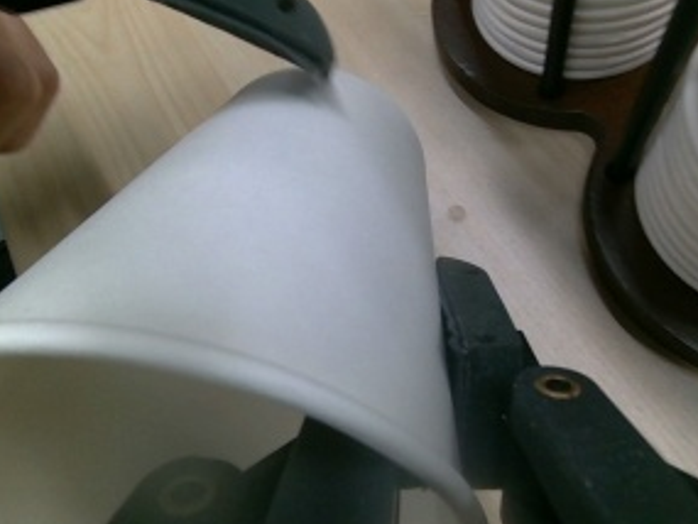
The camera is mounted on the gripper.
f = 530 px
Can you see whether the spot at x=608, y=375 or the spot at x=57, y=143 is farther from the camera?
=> The spot at x=57, y=143 is farther.
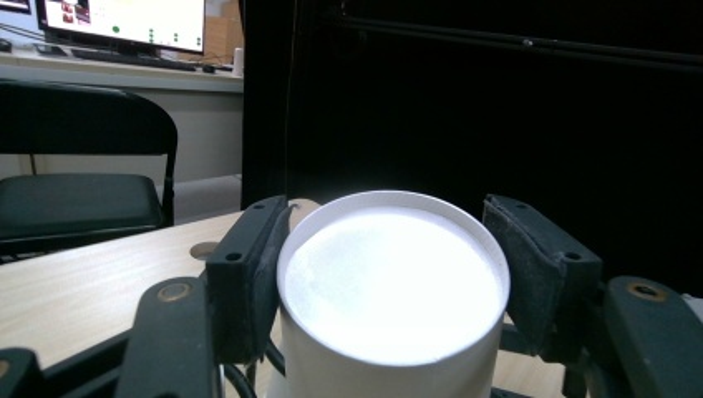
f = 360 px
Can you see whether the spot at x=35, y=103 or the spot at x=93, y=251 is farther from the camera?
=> The spot at x=35, y=103 is farther.
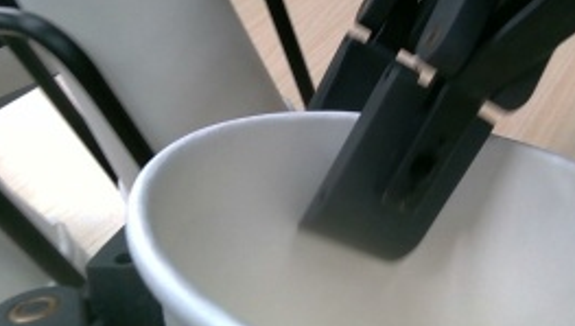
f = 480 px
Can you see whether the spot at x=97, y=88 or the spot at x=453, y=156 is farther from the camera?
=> The spot at x=97, y=88 is farther.
